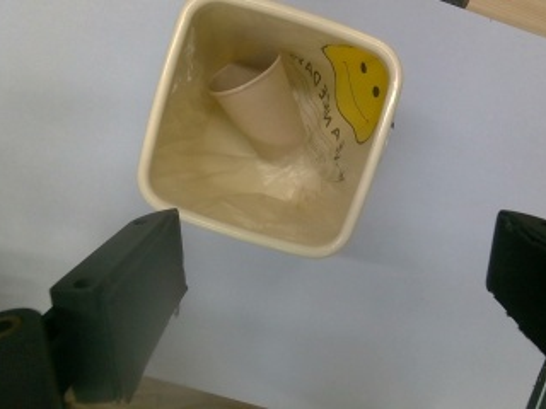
(1) Given the spot at [321, 55] and the bin located at [203, 169], return the one closer to the camera.
Solution: spot at [321, 55]
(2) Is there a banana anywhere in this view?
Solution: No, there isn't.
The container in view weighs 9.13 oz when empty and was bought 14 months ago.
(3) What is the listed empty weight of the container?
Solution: 9.13 oz
(4) Say whether the tan paper cup located at [260, 106] is located less than 30 in from the camera that shot this. True or false?
Solution: True.
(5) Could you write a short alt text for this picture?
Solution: A square cream container with a tan cup lying inside it, seen from above between two dark gripper fingers.
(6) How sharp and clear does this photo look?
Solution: It is somewhat soft and grainy, but the main objects are still easy to make out.
